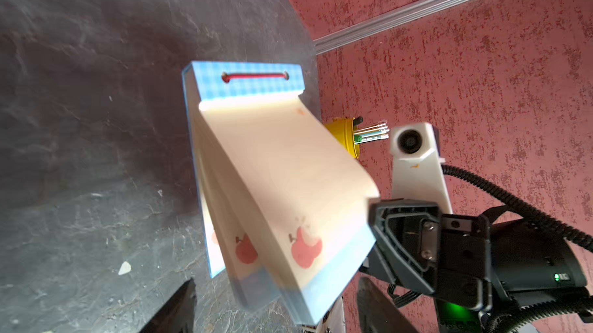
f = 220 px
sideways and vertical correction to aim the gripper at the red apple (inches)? Roughly 0.5 in to the right and 0.2 in up.
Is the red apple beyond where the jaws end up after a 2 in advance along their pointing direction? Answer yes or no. no
